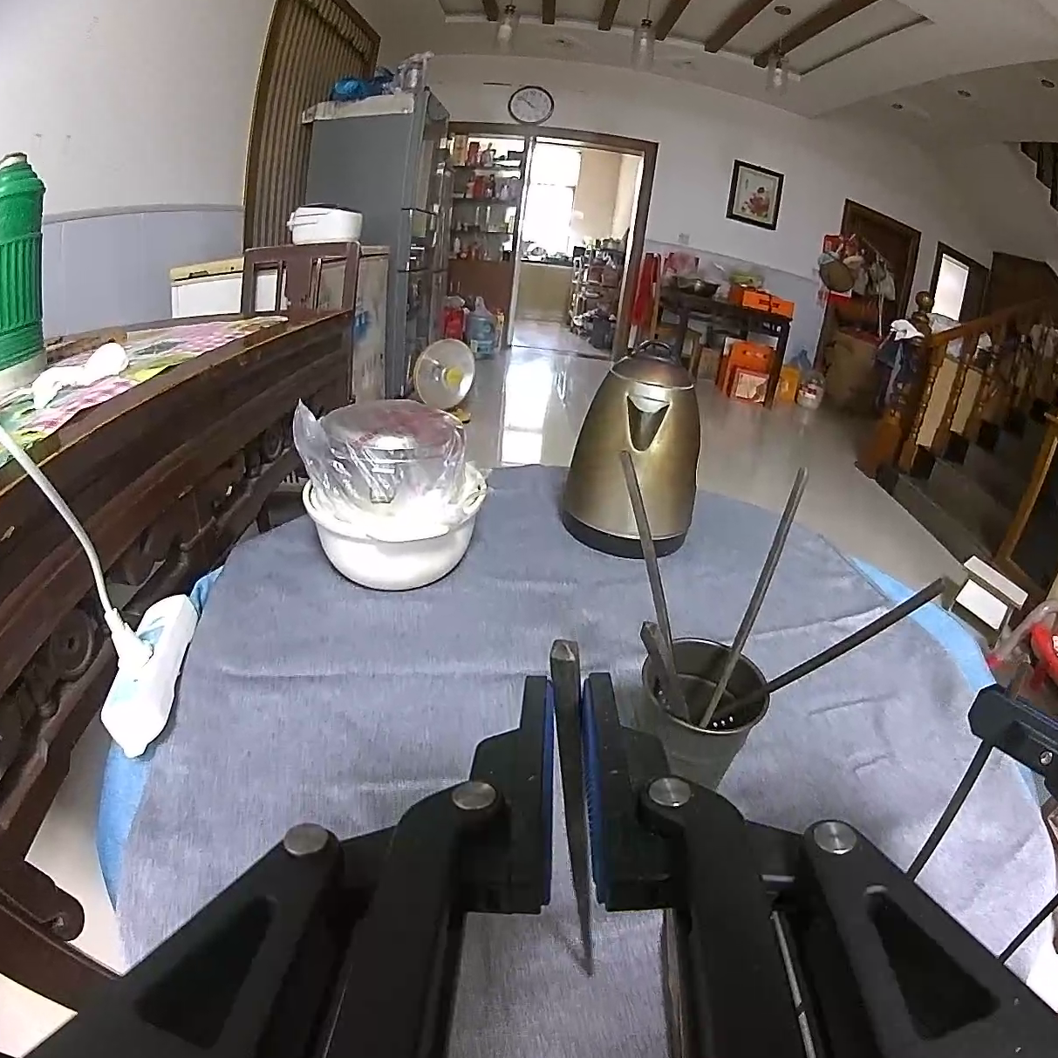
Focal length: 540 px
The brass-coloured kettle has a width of 137 millimeters.
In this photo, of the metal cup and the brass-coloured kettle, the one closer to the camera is the metal cup.
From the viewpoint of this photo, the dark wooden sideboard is 375 millimeters away.
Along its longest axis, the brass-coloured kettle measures 247 millimeters.
